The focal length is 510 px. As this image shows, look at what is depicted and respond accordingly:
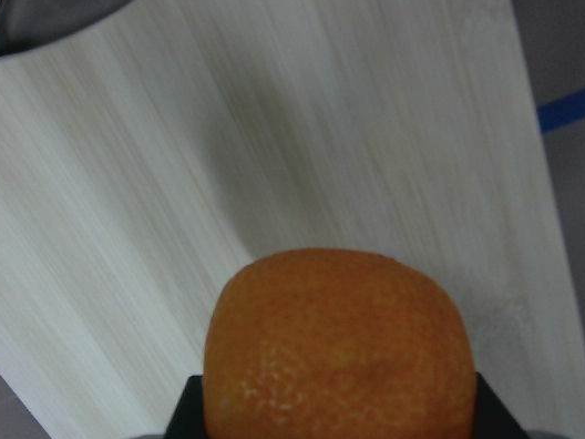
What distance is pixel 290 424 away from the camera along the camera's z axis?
0.112 meters

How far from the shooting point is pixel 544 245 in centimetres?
20.5

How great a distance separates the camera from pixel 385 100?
0.180 m

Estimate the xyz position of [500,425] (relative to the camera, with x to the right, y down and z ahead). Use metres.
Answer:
(0.049, 0.048, 0.122)

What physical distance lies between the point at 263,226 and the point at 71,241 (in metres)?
0.078

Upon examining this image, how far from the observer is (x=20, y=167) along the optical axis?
0.631 ft

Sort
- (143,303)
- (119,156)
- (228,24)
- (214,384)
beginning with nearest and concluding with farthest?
(214,384) → (228,24) → (119,156) → (143,303)

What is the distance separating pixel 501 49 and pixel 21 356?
237 mm

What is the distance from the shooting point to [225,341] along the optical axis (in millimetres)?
127

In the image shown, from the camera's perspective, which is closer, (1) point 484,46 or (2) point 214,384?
(2) point 214,384

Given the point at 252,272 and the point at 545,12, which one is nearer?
the point at 252,272

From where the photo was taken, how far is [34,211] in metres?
0.201

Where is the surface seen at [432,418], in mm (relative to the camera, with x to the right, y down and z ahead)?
(31, 43, 113)

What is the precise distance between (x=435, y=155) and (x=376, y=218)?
0.032 metres

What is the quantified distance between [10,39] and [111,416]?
0.173 m

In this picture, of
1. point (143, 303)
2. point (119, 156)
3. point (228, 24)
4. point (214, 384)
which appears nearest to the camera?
point (214, 384)

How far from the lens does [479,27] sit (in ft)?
0.560

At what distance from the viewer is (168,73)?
17.7cm

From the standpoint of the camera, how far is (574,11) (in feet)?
0.622

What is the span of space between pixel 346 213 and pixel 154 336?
0.332 ft

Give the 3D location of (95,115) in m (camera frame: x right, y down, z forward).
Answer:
(-0.071, -0.037, 0.185)

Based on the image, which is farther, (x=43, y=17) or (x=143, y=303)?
(x=143, y=303)

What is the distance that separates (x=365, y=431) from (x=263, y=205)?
0.340ft
